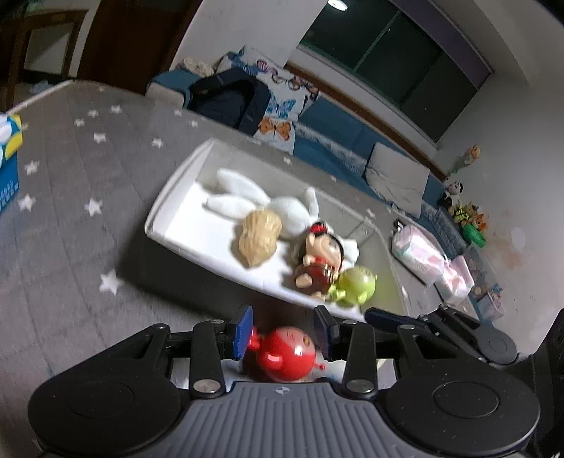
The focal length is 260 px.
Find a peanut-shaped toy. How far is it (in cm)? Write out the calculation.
Location: (259, 237)
Edge pixels: (241, 233), (276, 242)
Size in pixels = √((276 − 241)² + (242 − 233)²) = 36 px
Physical size ≈ 3.9 cm
Distance from the camera = focal length × physical size / size in pixels = 260 × 3.9 / 36 = 28.2 cm
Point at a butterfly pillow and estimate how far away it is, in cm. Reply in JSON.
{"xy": [282, 105], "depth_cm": 141.2}
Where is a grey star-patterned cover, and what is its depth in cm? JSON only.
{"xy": [88, 175], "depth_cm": 24.7}
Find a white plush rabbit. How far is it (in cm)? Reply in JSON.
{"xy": [282, 208], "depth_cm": 32.4}
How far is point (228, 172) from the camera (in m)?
0.318
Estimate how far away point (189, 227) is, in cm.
28.1
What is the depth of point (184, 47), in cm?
136.3
